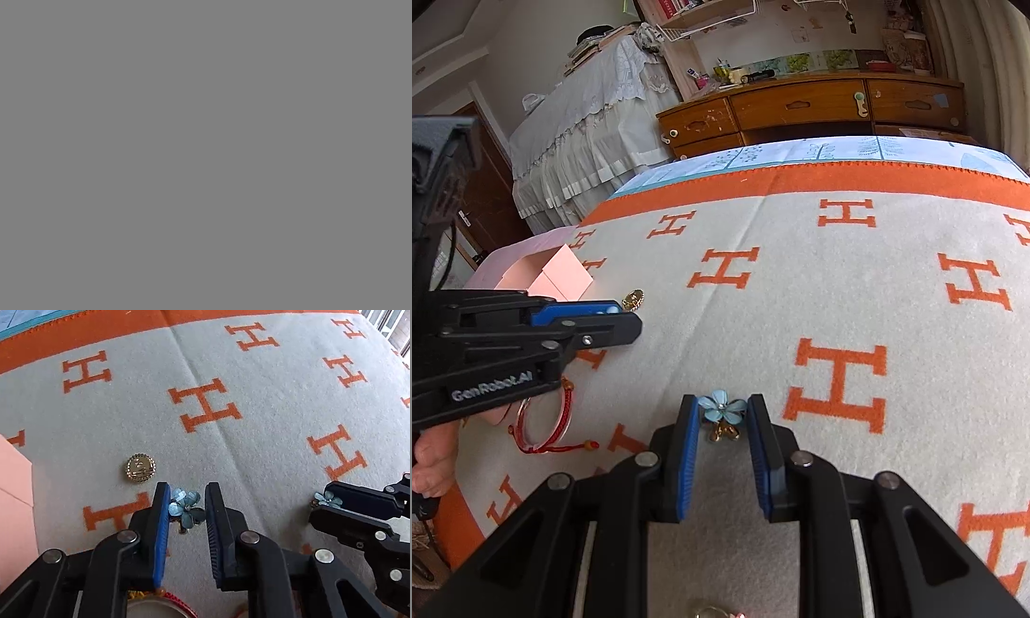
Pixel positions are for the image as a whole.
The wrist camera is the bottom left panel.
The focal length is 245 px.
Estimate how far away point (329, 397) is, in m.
0.201
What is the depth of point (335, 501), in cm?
13.9
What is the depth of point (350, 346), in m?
0.248
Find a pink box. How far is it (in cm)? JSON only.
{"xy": [11, 473], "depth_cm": 12.8}
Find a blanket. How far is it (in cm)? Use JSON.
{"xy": [263, 381], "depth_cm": 20.7}
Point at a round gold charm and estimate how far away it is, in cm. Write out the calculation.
Pixel: (140, 467)
Edge pixels: (124, 468), (155, 468)
Apparent size = 155 - 124 = 31 px
Real size ≈ 2.1 cm
Depth = focal length · real size / apparent size = 245 · 2.1 / 31 = 16.6 cm
